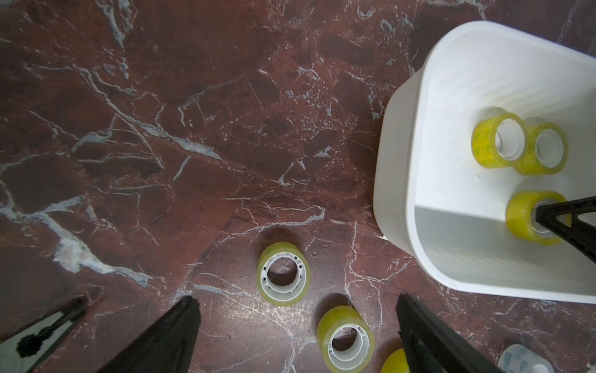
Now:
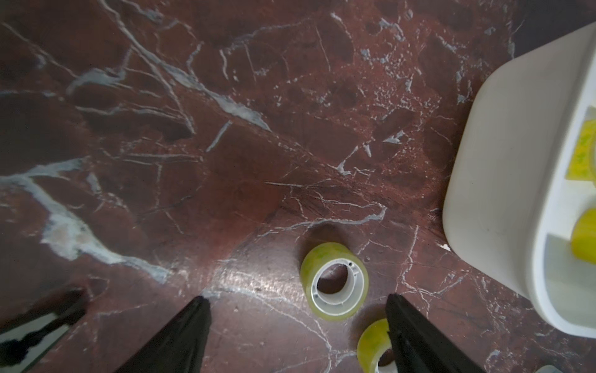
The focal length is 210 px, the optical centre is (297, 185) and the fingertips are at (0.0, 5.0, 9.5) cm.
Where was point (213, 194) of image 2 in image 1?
[180, 212]
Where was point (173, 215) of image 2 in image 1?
[150, 231]
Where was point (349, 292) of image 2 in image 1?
[297, 282]
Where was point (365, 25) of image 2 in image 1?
[286, 74]
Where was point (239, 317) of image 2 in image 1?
[208, 312]
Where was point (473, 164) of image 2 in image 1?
[383, 165]
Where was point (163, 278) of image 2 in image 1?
[145, 282]
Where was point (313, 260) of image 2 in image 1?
[264, 257]
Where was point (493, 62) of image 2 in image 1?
[398, 84]
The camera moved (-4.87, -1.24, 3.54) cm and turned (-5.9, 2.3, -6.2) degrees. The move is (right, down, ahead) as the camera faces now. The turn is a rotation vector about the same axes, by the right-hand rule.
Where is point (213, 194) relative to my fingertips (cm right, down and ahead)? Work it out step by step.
In image 1: (180, 212)
Lens distortion: small
Corrected for the turn = (180, 212) rotated by (5.9, -2.3, 6.2) degrees = (168, 177)
Shift in x = 168 - 213 = -45 px
Pixels from centre = 168 - 297 = -129 px
Depth = (focal length · move right - pixels from centre · move ahead) / shift = (210 · (-4.87) - (-129) · 3.54) / (-45) = (-1022.7 - (-456.66)) / (-45) = -566.04 / (-45) = 12.6 cm
Right of the camera = (x - centre x) · depth / focal length = (213 - 297) · 12.6 / 210 = -5.0 cm
Down from the camera = (y - centre y) · depth / focal length = (194 - 185) · 12.6 / 210 = 0.5 cm
From the fingertips = (right, down, depth) - fingertips = (-5.0, 0.5, 12.6) - (0.0, 5.0, 9.5) = (-5.0, -4.5, 3.1) cm
Between the fingers? no
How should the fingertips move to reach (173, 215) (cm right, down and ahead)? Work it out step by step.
In image 1: (150, 231)
Lens distortion: small
Corrected for the turn = (150, 231) rotated by (5.9, -2.3, 6.2) degrees = (136, 193)
Shift in x = 136 - 173 = -37 px
Pixels from centre = 136 - 297 = -161 px
Depth = (focal length · move right - pixels from centre · move ahead) / shift = (210 · (-4.87) - (-161) · 3.54) / (-37) = (-1022.7 - (-569.94)) / (-37) = -452.76 / (-37) = 12.2 cm
Right of the camera = (x - centre x) · depth / focal length = (173 - 297) · 12.2 / 210 = -7.2 cm
Down from the camera = (y - centre y) · depth / focal length = (215 - 185) · 12.2 / 210 = 1.7 cm
From the fingertips = (right, down, depth) - fingertips = (-7.2, 1.7, 12.2) - (0.0, 5.0, 9.5) = (-7.2, -3.3, 2.7) cm
Between the fingers? no
